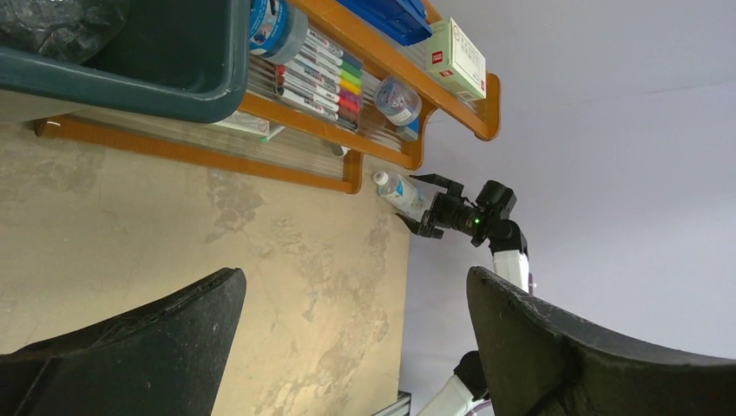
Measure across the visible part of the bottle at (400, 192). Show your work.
Real span ~ 6.5 cm
Edges: (391, 205), (409, 182)
Span in the image = sqrt((409 - 391)**2 + (205 - 182)**2) = 29 px
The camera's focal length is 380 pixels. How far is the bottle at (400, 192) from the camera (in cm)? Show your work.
Depth = focal length * real span / span in the image = 380 * 6.5 / 29 = 85.2 cm
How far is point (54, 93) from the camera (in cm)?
11.0
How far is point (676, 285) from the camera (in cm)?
70.0
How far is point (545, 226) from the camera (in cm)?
84.0
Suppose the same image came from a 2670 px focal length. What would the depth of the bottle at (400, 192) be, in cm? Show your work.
Depth = focal length * real span / span in the image = 2670 * 6.5 / 29 = 598.4 cm
